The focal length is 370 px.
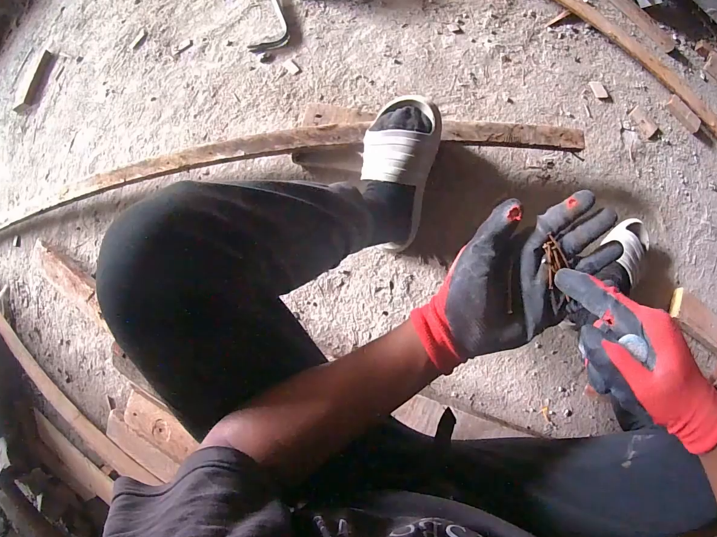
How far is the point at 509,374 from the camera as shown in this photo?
67.3 cm

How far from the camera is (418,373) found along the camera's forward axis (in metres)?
0.310

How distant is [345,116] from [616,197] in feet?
1.963

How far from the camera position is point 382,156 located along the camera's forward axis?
0.584m

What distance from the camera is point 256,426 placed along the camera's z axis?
0.286 metres

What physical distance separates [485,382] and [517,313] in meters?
0.449

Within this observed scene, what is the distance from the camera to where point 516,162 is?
68.0 cm

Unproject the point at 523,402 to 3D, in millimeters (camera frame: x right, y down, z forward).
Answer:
(328, 275, 670)

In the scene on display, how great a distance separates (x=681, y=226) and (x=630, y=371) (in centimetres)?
75.7

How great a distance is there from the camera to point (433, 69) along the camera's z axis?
713mm

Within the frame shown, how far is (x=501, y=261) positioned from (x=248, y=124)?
2.171 ft

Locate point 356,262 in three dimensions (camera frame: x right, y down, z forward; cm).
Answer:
(-0.4, -1.2, 71.4)

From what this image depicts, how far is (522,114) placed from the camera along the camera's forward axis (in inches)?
26.96

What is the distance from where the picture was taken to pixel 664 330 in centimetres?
18.8

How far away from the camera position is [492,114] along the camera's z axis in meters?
0.690

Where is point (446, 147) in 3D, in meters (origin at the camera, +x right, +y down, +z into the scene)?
(0.165, -0.242, 0.700)
